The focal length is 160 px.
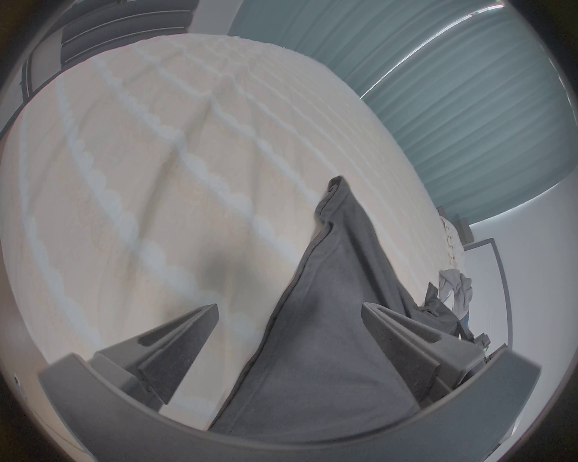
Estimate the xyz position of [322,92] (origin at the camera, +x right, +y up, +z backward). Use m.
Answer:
(0.103, 0.422, -0.372)

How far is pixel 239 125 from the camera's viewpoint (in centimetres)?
16.0

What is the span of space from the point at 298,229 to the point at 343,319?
0.356 ft

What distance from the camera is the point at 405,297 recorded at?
0.666 feet

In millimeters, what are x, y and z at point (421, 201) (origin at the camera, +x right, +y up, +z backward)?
(640, 142, -609)

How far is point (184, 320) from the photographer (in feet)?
0.211

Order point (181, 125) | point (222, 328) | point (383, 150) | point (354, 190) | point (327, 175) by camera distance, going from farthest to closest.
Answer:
point (383, 150) → point (354, 190) → point (327, 175) → point (181, 125) → point (222, 328)

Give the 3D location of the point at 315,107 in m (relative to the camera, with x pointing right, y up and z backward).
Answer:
(0.061, 0.278, -0.292)

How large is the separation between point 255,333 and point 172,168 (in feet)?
0.494

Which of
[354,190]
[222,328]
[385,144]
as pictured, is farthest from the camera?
[385,144]

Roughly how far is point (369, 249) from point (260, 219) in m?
0.153

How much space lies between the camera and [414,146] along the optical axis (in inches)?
39.64

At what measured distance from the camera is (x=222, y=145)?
0.141m

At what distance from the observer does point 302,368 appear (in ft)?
0.364

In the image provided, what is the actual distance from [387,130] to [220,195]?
115.7cm

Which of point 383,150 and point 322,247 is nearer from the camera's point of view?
point 322,247

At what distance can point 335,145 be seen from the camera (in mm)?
270

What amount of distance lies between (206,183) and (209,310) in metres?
0.100

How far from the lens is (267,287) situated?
12.6 cm

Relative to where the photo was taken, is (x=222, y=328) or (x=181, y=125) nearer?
(x=222, y=328)

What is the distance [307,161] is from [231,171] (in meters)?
0.112

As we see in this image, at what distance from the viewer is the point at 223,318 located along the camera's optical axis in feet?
0.331

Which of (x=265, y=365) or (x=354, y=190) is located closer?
(x=265, y=365)
